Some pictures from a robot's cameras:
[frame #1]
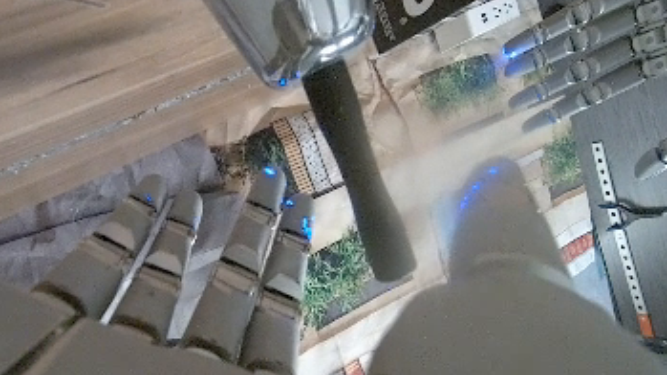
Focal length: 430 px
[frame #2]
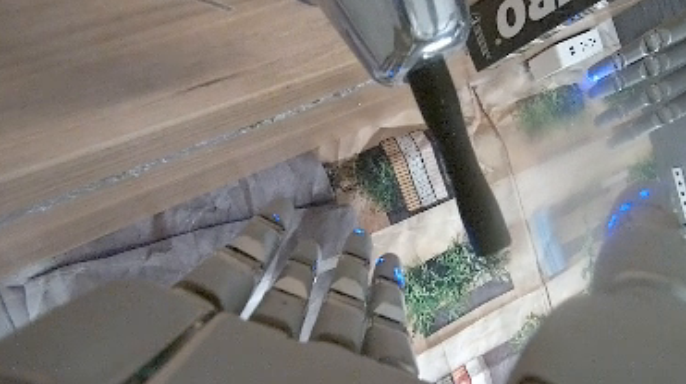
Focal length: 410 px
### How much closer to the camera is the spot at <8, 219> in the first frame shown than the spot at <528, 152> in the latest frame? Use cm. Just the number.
33.7

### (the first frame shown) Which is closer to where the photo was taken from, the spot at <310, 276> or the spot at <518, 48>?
spot at <518, 48>

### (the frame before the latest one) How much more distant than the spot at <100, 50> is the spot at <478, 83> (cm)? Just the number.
76.3

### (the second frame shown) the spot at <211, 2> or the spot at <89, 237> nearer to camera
spot at <211, 2>

